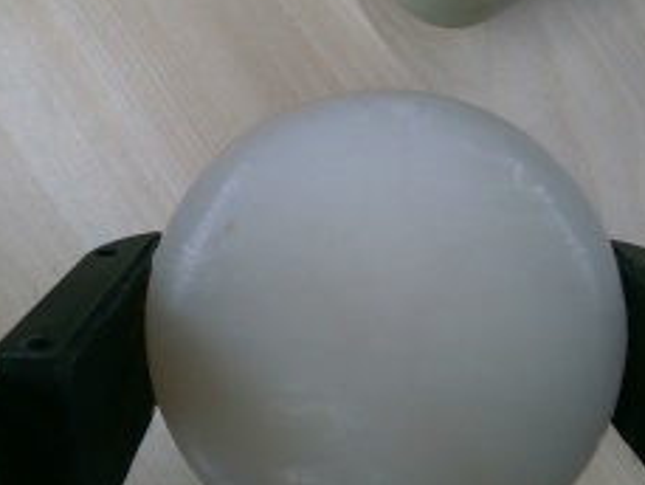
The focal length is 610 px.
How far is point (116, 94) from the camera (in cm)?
18.6
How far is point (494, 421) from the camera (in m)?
0.076
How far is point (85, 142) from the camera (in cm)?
18.7
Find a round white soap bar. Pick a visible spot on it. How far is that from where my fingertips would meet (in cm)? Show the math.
Where the fingertips would meet: pixel (360, 261), depth ≈ 11.2 cm
Round white soap bar: pixel (384, 303), depth ≈ 7.6 cm
Ahead = object depth - fingertip depth = 7.6 - 11.2 = -3.6 cm
Right of the fingertips ≈ 0.0 cm
Down from the fingertips ≈ 0.3 cm
Total distance = sqrt(ahead^2 + right^2 + down^2) = sqrt((-3.6)^2 + 0.0^2 + 0.3^2) = 3.6 cm
